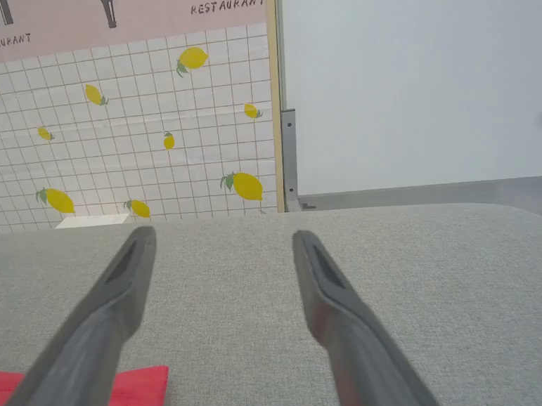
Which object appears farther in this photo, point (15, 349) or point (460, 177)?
point (460, 177)

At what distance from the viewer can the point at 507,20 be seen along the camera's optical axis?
1.034 m

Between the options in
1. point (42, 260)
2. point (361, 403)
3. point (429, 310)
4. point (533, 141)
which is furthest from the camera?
point (533, 141)

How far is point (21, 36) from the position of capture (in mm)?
793

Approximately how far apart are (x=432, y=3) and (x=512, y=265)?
2.921ft

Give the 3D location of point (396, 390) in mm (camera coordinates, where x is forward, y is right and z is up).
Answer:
(66, 22, -34)

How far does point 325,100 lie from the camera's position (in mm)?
1096

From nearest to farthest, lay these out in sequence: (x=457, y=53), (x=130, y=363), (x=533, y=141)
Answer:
(x=130, y=363), (x=457, y=53), (x=533, y=141)

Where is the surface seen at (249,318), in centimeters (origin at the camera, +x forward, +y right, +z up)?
(30.3, -1.8, -10.1)

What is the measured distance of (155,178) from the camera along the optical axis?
982 millimetres

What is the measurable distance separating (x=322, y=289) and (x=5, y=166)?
1.185 meters

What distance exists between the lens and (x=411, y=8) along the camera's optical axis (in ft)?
3.294

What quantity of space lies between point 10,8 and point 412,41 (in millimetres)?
1069

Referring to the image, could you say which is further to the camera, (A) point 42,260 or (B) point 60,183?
(B) point 60,183

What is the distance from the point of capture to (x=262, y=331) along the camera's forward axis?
29.0 centimetres

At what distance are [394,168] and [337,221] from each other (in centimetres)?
80.7

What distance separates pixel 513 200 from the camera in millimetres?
1262

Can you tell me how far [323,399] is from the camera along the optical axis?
23.8 centimetres

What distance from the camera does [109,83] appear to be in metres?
0.860

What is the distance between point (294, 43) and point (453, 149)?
594mm

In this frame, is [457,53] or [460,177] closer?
[457,53]

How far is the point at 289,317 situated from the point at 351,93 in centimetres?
92.1

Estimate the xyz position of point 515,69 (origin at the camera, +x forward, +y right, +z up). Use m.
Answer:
(1.091, 0.686, 0.377)
